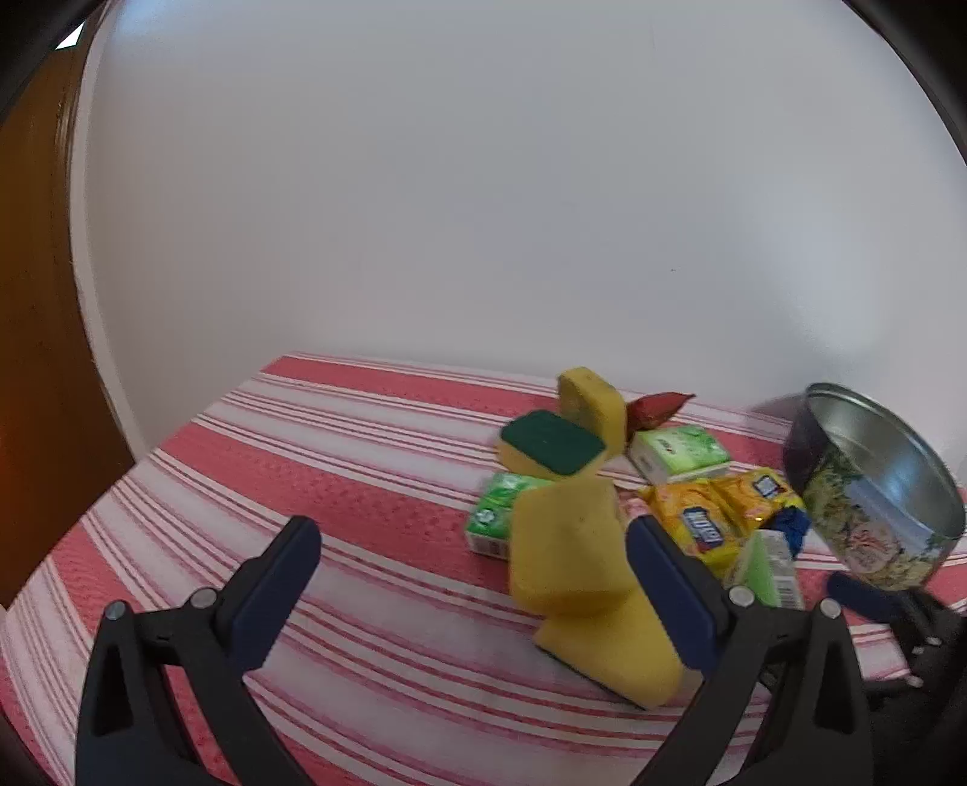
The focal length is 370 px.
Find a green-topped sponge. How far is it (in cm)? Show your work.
Location: (545, 446)
Endpoints: (500, 435), (606, 456)
Size in the image = sqrt((606 - 500)^2 + (456 - 435)^2) = 108 px
Actual size ≈ 7.6 cm
Depth = focal length * actual size / size in the image = 370 * 7.6 / 108 = 26.0 cm
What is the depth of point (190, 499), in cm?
21.6
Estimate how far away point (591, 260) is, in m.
0.332
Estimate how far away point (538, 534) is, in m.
0.152
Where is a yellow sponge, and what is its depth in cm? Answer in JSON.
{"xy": [569, 563], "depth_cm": 13.7}
